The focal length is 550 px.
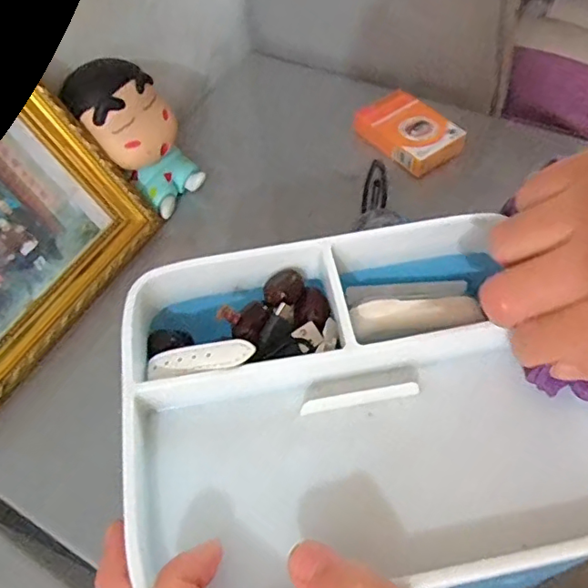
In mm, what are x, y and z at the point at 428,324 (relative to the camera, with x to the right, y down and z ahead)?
(67, 15, 275)

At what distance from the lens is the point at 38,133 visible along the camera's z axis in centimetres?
39.3

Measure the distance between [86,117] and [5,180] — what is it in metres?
0.074

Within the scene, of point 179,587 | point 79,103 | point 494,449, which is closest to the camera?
point 179,587

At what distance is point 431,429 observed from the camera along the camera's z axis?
0.244 m

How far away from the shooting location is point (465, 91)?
522mm

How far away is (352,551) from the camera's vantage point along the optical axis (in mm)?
214

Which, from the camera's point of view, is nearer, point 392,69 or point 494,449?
point 494,449

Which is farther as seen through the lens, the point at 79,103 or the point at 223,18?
the point at 223,18

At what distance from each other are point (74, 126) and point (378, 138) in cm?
25.6

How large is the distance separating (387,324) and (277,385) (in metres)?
0.064

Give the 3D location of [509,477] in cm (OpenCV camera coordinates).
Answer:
(8.9, 7.6, 23.0)

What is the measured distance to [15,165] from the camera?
0.385 meters

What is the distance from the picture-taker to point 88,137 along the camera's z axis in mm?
410

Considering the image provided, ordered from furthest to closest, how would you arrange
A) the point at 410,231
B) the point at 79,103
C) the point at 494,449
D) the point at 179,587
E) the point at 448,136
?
the point at 448,136, the point at 79,103, the point at 410,231, the point at 494,449, the point at 179,587

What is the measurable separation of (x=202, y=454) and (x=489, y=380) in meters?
0.131

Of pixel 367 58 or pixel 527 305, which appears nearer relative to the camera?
pixel 527 305

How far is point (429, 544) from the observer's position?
0.699ft

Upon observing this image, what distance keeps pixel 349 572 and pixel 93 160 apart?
343 mm

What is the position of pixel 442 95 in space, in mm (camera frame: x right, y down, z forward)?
(144, -193, 537)

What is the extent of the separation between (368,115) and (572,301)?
0.347 meters

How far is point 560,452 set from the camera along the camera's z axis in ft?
0.756

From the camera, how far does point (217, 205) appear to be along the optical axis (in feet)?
1.627
